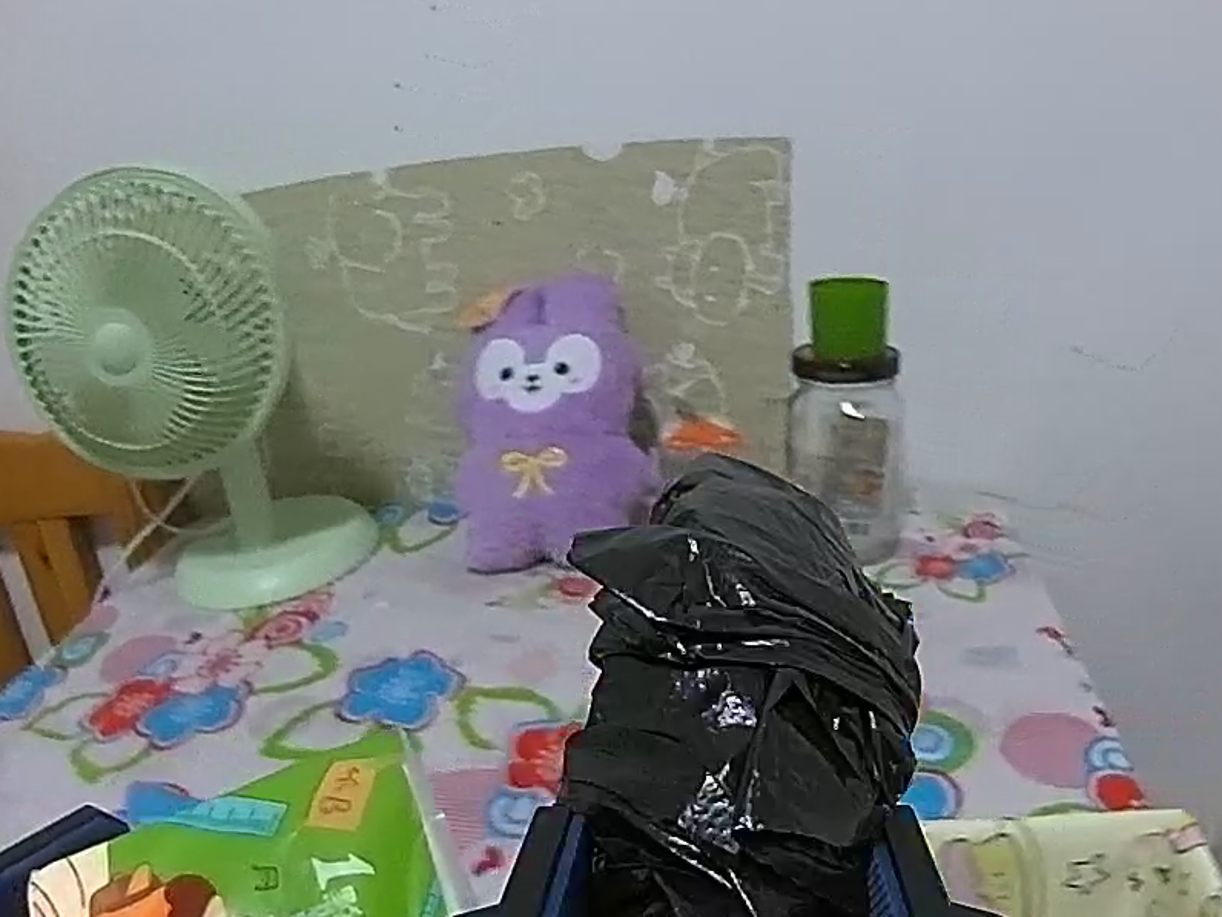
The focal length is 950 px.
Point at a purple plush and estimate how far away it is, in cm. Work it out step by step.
Position in the image: (545, 392)
Endpoints: (464, 433), (633, 409)
Size in the image = sqrt((633 - 464)**2 + (433 - 409)**2) = 171 px
Real size ~ 12.0 cm
Depth = focal length * real size / size in the image = 950 * 12.0 / 171 = 66.7 cm
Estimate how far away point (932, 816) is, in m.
0.41
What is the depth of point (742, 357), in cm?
72.0
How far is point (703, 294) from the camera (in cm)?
69.8
